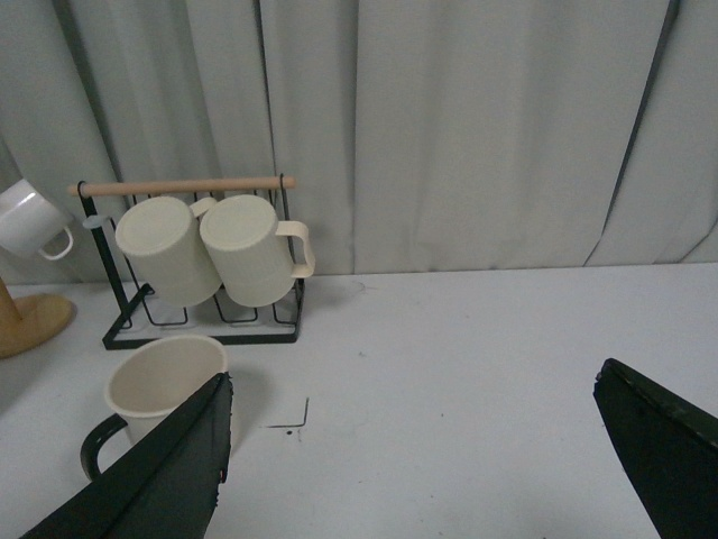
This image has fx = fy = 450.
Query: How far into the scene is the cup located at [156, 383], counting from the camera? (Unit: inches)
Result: roughly 15.7 in
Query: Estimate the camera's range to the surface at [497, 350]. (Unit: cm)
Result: roughly 50.8 cm
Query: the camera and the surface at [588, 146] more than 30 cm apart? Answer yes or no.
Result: yes
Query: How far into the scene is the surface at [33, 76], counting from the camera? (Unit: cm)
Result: roughly 46.9 cm
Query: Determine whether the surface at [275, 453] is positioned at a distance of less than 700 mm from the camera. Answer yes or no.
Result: yes
